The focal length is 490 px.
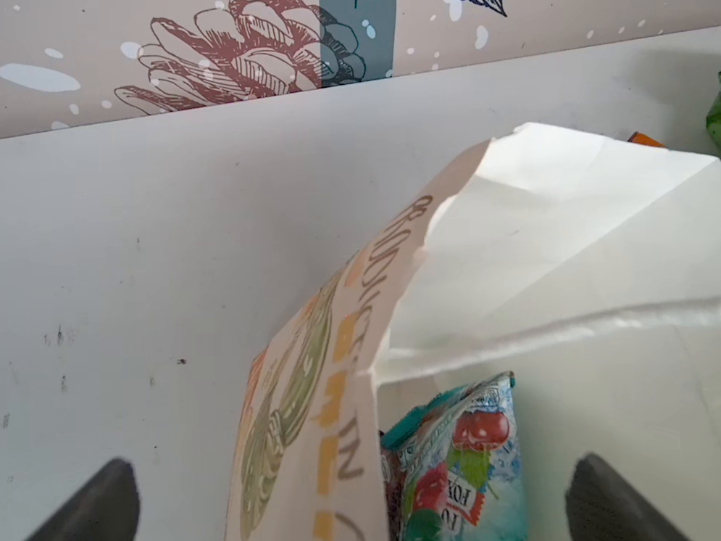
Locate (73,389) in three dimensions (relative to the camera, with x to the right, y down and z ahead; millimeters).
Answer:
(-212, 79, 372)

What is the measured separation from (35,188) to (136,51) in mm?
154

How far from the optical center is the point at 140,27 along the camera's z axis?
1.436 feet

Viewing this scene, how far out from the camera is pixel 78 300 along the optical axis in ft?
1.320

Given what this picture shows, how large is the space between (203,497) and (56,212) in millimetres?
270

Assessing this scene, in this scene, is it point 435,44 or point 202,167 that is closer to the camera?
point 202,167

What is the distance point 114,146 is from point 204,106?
10.1 centimetres

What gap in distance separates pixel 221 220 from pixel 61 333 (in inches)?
5.93

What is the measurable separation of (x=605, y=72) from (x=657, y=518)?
2.040 ft

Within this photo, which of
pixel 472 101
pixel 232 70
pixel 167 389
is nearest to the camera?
pixel 167 389

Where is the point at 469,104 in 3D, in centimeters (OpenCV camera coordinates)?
(12.3, -17.9, 54.1)

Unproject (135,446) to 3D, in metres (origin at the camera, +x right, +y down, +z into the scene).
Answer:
(-0.158, 0.112, 0.358)

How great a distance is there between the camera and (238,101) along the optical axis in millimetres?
534

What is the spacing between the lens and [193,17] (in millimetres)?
444

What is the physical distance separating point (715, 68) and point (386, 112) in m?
0.434

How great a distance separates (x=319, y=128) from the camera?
0.507m

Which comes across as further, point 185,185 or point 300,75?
point 300,75

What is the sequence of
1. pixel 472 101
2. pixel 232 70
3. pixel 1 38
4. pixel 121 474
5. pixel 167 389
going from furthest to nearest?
pixel 472 101 → pixel 232 70 → pixel 1 38 → pixel 167 389 → pixel 121 474

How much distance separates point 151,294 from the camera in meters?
0.410

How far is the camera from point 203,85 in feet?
1.661

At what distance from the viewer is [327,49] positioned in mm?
517

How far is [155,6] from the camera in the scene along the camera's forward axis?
0.427 m

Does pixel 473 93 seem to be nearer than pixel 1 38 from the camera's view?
No
